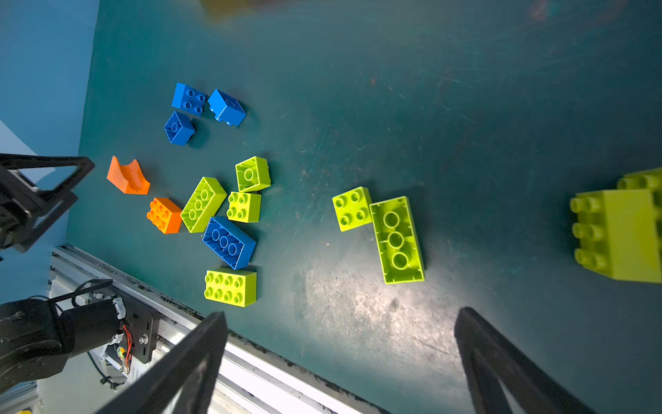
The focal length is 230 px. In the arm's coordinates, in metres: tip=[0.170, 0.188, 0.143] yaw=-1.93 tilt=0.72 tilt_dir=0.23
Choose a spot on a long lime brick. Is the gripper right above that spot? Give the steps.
Long lime brick: pixel (397, 240)
Spot straight below the gripper: (387, 270)
Offset right in the image ≈ 0.008 m
Offset up in the image ≈ 0.023 m
Image right, in the arm's axes = (cos(yaw), sin(yaw)) = (cos(-1.93), sin(-1.93)) = (-0.352, -0.936)
Image up, in the arm's axes = (-sin(yaw), cos(yaw)) = (0.936, -0.352)
Move = offset right × image right + offset up × image up = 0.008 × (-0.352, -0.936) + 0.023 × (0.936, -0.352) = (0.019, -0.016) m
New position = tip + move = (0.170, 0.188) + (0.019, -0.016) = (0.189, 0.172) m
Distance to move = √(0.019² + (-0.016)²) = 0.025 m
Lined up (within 0.02 m)? 0.025 ≥ 0.02, so no
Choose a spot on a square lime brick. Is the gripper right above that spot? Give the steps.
Square lime brick: pixel (352, 209)
Spot straight below the gripper: (387, 270)
Offset right in the image ≈ -0.031 m
Offset up in the image ≈ 0.049 m
Image right, in the arm's axes = (cos(yaw), sin(yaw)) = (cos(-1.93), sin(-1.93)) = (-0.352, -0.936)
Image up, in the arm's axes = (-sin(yaw), cos(yaw)) = (0.936, -0.352)
Move = offset right × image right + offset up × image up = -0.031 × (-0.352, -0.936) + 0.049 × (0.936, -0.352) = (0.057, 0.012) m
New position = tip + move = (0.170, 0.188) + (0.057, 0.012) = (0.227, 0.200) m
Distance to move = √(0.057² + 0.012²) = 0.058 m
Lined up (within 0.02 m)? 0.058 ≥ 0.02, so no
